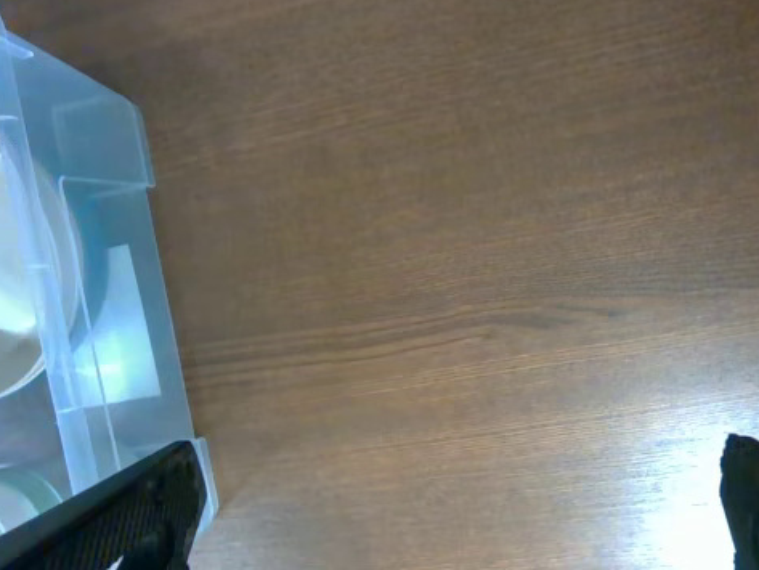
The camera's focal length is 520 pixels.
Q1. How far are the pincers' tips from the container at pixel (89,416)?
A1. 11.4 inches

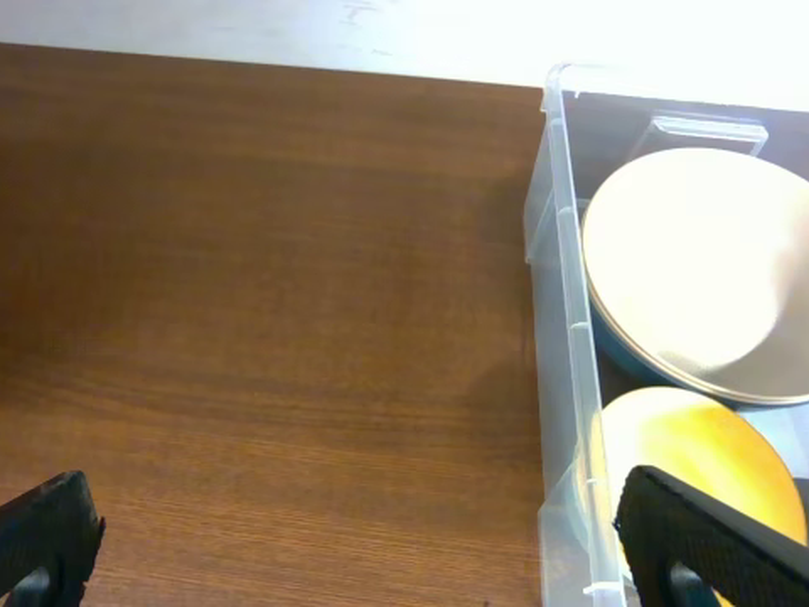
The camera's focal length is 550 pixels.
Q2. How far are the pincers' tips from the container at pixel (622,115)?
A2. 16.2 inches

